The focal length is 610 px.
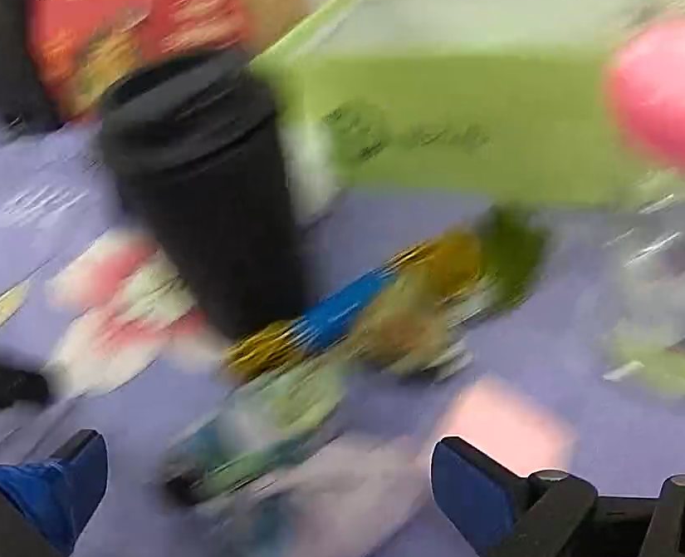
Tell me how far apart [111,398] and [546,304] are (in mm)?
204

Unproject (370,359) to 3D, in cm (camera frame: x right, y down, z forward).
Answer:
(1.2, 3.4, 25.8)

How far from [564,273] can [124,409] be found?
213 millimetres

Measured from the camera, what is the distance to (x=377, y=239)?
0.328 m

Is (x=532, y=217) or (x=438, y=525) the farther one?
(x=532, y=217)

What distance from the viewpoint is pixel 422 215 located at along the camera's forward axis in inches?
13.14

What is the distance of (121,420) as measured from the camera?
0.261m

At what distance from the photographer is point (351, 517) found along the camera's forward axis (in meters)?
0.183

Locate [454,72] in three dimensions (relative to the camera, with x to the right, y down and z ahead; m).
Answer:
(0.055, -0.099, 0.285)

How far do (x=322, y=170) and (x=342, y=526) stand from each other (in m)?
0.214

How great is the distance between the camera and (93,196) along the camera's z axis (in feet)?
1.442

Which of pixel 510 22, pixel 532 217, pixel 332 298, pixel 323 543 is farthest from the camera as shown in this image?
pixel 510 22

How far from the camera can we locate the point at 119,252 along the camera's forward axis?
368mm

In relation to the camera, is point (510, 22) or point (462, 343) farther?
point (510, 22)

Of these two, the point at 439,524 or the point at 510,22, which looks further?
the point at 510,22

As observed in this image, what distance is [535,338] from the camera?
25.5 cm

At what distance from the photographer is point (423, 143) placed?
12.77 inches

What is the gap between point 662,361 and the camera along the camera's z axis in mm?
200

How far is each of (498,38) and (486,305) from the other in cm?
24.1

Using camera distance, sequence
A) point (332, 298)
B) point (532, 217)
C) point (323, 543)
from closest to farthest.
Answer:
point (323, 543) < point (332, 298) < point (532, 217)

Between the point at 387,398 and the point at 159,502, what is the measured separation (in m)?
0.099

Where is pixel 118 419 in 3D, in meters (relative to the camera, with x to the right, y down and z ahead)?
(-0.100, 0.064, 0.261)

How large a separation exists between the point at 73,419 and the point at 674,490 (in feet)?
0.839
